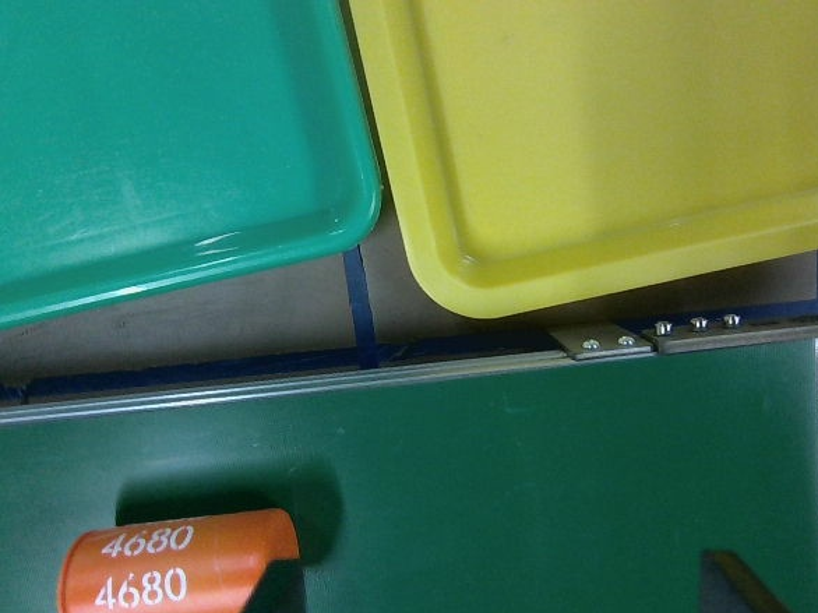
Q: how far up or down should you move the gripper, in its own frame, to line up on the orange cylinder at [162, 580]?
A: Move the gripper 4.7 centimeters down.
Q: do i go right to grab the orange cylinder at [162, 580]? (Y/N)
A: N.
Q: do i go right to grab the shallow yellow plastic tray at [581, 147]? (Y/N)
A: Y.
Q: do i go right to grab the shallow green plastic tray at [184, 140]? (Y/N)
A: N.
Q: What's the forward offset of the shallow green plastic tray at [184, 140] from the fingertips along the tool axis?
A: Something like 16.4 centimeters.
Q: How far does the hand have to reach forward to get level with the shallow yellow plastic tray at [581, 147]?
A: Close to 16.8 centimeters.
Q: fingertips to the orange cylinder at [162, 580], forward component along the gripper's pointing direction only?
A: Estimated 8.5 centimeters.
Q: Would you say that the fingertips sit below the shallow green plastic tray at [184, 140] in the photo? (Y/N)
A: Y.
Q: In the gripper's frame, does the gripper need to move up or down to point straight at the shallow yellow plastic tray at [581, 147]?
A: It's up.
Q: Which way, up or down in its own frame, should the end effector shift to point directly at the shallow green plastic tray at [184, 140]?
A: You'd move up.
